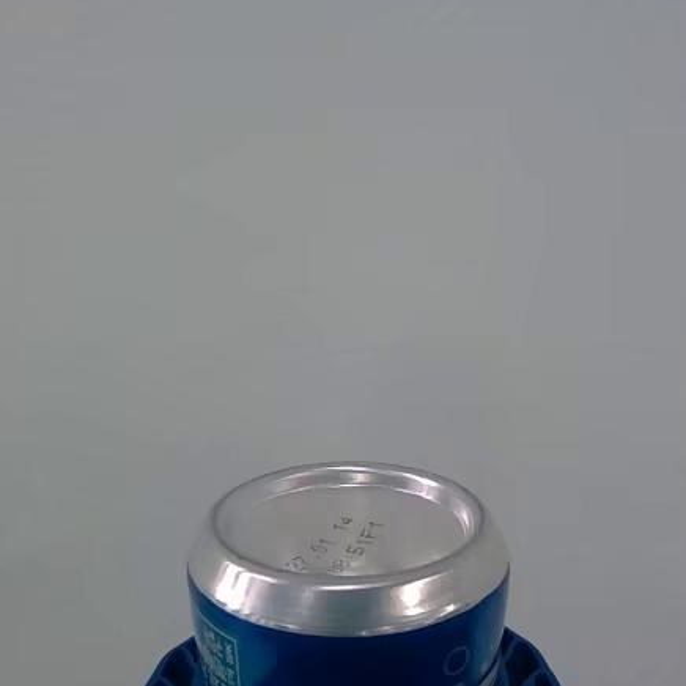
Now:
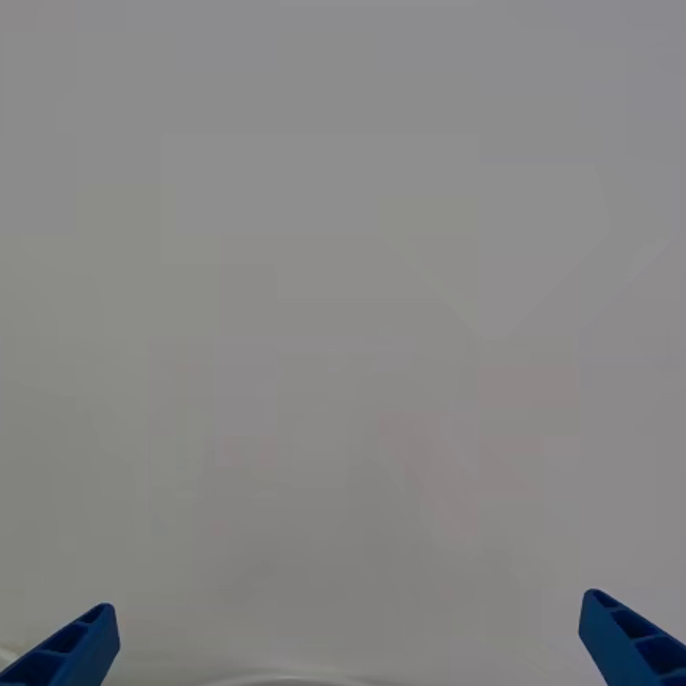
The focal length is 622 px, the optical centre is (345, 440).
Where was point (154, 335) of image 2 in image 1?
[128, 310]
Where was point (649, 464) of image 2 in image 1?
out of view
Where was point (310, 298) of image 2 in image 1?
[368, 249]
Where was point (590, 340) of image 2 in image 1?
out of view
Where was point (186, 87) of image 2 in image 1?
out of view
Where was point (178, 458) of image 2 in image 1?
[170, 490]
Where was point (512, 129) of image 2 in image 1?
out of view
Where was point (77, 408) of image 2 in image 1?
[26, 415]
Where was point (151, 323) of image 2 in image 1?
[123, 290]
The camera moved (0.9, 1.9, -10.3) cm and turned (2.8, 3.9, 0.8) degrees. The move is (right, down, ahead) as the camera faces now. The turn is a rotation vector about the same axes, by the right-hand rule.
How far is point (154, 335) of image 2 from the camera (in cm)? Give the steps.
Same point in image 1: (128, 310)
Lens distortion: small
With the camera's turn undone = (128, 310) rotated by (-2.8, -3.9, -0.8) degrees = (80, 342)
Shift in x = 80 - 154 = -74 px
Pixels from centre = 80 - 345 = -265 px
Depth = (focal length * move right - pixels from centre * move ahead) / shift = (622 * 0.9 - (-265) * (-10.3)) / (-74) = (559.8 - 2729.5) / (-74) = -2169.7 / (-74) = 29.3 cm
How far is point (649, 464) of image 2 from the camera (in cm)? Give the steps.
Same point in image 1: out of view, so can't triangulate
Depth: about 28.6 cm
